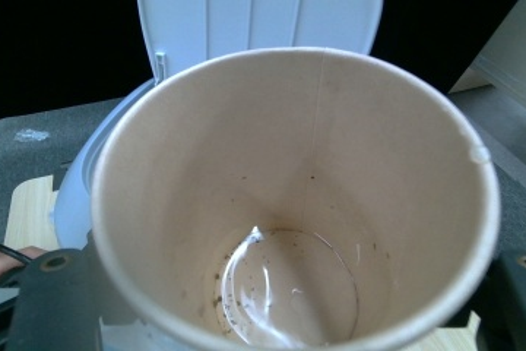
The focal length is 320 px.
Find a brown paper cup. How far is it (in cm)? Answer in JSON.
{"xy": [294, 212], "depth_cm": 16.9}
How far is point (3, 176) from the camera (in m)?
1.362
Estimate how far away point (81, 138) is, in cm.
150.3
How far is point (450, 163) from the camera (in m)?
0.078
